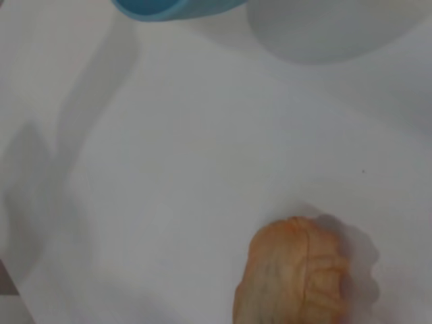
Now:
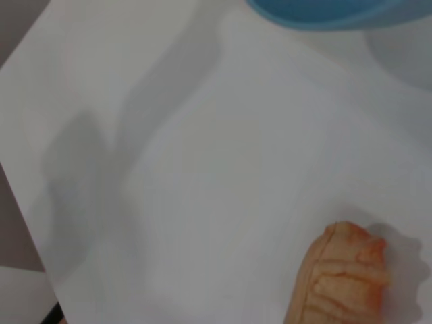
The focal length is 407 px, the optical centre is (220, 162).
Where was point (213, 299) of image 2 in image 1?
[149, 264]
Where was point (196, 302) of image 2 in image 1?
[136, 270]
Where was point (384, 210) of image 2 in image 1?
[275, 161]
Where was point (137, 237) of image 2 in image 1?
[83, 224]
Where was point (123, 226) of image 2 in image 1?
[70, 217]
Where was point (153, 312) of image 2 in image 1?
[101, 286]
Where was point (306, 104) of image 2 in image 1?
[211, 84]
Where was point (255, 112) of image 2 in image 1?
[172, 97]
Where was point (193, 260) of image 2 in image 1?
[131, 235]
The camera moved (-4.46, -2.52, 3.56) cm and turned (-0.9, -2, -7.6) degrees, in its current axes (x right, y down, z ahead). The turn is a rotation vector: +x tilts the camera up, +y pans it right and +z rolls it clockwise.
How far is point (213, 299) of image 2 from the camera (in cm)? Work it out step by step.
Match in image 1: (149, 264)
Lens distortion: small
Corrected for the turn = (149, 264) rotated by (0.9, 2, 7.6) degrees = (151, 247)
Disparity in x = 151 − 213 = -62 px
Pixels from centre = 151 − 220 = -69 px
Depth = (focal length × move right − pixels from centre × move ahead) ÷ disparity = (407 × (-4.46) − (-69) × 3.56) ÷ (-62) = (-1815.22 − (-245.64)) ÷ (-62) = -1569.58 ÷ (-62) = 25.3 cm
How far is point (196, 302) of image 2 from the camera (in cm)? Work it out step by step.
Match in image 1: (136, 270)
Lens distortion: small
Corrected for the turn = (136, 270) rotated by (0.9, 2, 7.6) degrees = (138, 251)
Disparity in x = 138 − 196 = -58 px
Pixels from centre = 138 − 220 = -82 px
Depth = (focal length × move right − pixels from centre × move ahead) ÷ disparity = (407 × (-4.46) − (-82) × 3.56) ÷ (-58) = (-1815.22 − (-291.92)) ÷ (-58) = -1523.3 ÷ (-58) = 26.3 cm
